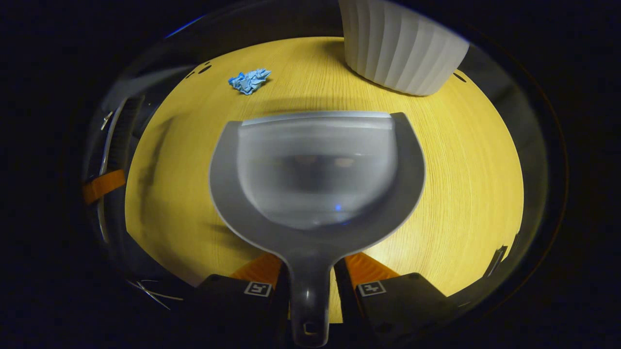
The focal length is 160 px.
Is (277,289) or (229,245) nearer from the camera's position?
(277,289)

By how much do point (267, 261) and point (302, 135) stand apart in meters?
0.141

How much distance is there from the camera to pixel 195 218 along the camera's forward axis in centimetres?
15.6

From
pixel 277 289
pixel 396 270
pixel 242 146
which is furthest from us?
pixel 242 146

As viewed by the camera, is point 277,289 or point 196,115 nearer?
point 277,289

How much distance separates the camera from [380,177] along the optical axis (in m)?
0.142

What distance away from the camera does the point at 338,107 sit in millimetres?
172

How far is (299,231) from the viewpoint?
134mm

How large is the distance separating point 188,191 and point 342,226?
20.6 cm

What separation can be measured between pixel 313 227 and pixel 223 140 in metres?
0.140

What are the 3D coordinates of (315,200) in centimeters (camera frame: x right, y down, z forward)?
(0.4, 2.4, 14.5)

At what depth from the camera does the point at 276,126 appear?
0.161 m

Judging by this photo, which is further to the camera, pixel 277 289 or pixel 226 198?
pixel 226 198

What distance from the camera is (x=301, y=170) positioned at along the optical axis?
0.152m

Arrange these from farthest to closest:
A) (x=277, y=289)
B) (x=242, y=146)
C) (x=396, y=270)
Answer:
(x=242, y=146)
(x=396, y=270)
(x=277, y=289)

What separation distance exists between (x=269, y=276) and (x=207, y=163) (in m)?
0.173

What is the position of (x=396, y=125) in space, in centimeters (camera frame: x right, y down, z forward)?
(9.5, -6.7, 14.6)

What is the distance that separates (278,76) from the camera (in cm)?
20.5

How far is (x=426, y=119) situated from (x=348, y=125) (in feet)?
0.389

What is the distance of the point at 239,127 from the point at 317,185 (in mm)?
120

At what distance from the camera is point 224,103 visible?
20.2 cm

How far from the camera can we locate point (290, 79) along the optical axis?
0.650ft

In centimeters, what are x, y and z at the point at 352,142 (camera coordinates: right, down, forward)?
(4.2, -4.2, 15.2)
